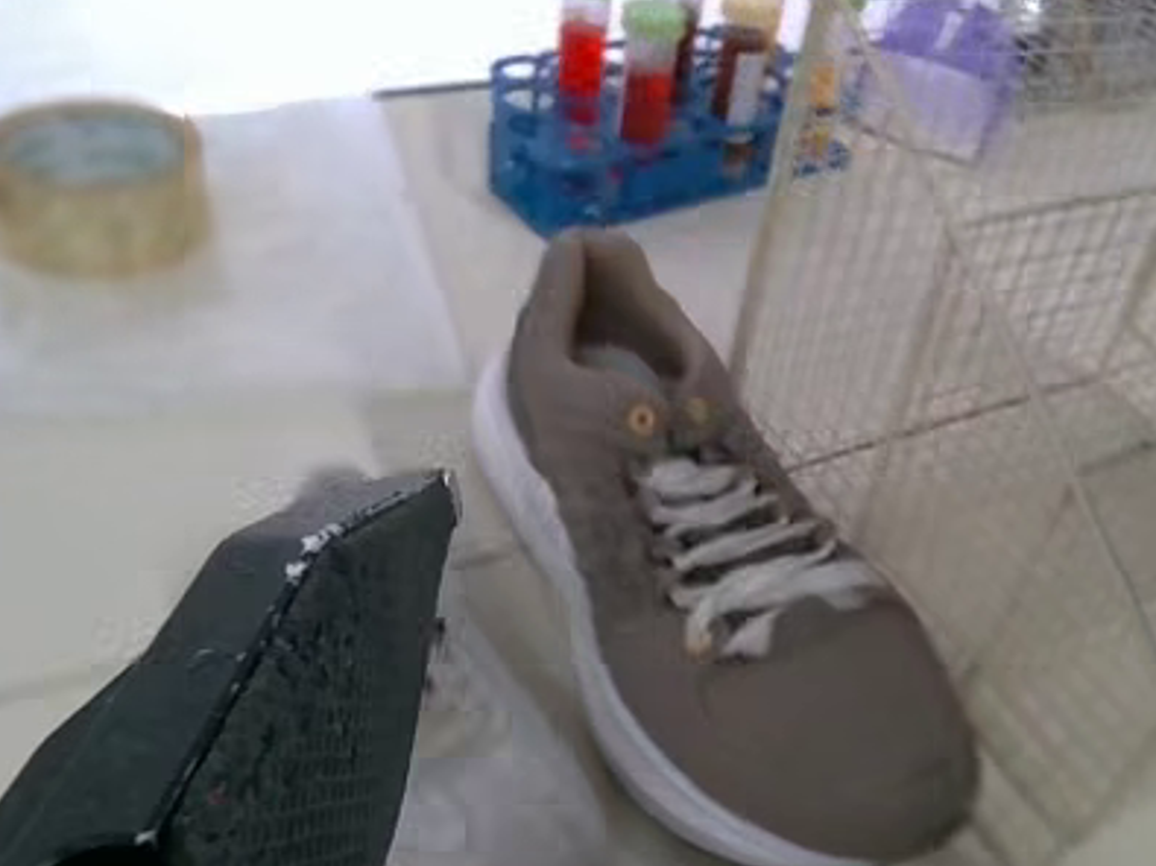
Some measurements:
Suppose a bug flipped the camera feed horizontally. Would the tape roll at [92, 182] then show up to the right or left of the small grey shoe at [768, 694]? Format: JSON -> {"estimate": "right"}
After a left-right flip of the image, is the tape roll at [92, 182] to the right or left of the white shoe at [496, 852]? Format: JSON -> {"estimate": "right"}
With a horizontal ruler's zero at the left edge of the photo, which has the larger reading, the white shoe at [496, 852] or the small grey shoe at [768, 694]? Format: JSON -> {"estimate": "the small grey shoe"}
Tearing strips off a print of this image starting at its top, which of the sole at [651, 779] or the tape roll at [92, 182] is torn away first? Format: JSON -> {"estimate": "the tape roll"}
